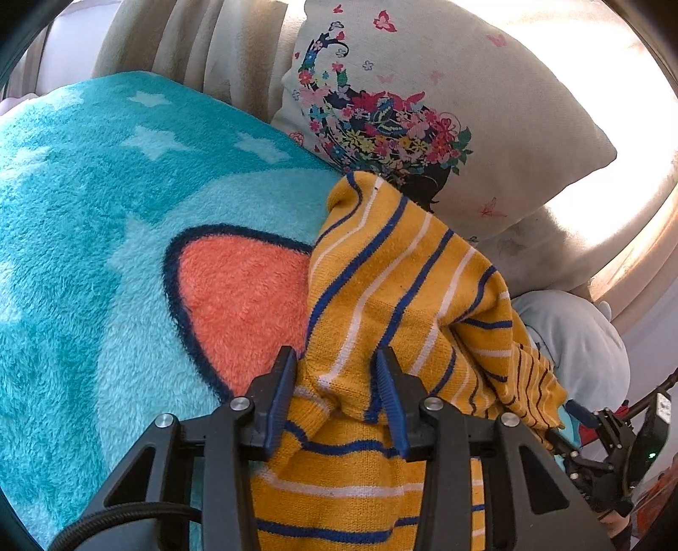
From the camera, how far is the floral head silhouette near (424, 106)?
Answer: 18.0 cm
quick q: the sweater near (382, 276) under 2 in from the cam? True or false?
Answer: False
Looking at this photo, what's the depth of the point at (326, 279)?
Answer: 12.7 cm
